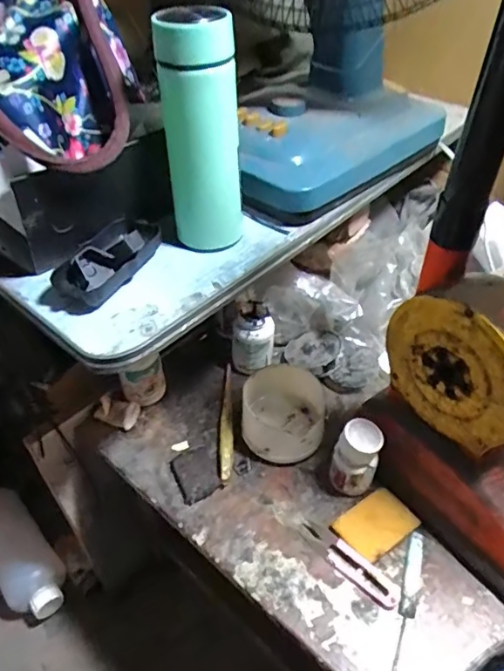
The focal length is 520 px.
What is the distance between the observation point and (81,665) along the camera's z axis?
78.1 centimetres

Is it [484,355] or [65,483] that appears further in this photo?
[65,483]

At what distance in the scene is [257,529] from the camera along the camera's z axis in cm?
50.0

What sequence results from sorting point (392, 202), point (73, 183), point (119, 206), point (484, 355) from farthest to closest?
point (392, 202)
point (119, 206)
point (73, 183)
point (484, 355)

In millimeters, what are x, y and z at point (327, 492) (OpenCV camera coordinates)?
(77, 161, 530)

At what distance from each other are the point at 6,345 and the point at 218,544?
0.29 metres

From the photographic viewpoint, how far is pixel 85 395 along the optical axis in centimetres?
60.0

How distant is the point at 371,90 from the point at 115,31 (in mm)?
298

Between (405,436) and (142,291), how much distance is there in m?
0.28

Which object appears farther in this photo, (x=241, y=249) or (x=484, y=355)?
(x=241, y=249)

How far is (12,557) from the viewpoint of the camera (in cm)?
81.2

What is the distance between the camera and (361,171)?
54.4cm

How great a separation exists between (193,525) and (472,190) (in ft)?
1.26

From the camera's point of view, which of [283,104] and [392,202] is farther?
[392,202]

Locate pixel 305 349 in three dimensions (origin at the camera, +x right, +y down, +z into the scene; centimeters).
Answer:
(6.7, 1.7, 64.7)

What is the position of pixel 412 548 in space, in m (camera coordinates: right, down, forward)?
(0.149, 0.197, 0.479)

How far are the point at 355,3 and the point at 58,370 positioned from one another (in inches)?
18.22

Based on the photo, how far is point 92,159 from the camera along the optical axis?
16.90 inches

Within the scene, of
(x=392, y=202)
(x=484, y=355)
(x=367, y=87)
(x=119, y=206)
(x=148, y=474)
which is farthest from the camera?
(x=392, y=202)

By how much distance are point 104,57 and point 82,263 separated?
6.86 inches

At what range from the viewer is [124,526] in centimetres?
71.4

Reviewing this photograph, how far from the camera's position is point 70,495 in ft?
2.10

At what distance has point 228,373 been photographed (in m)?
0.62
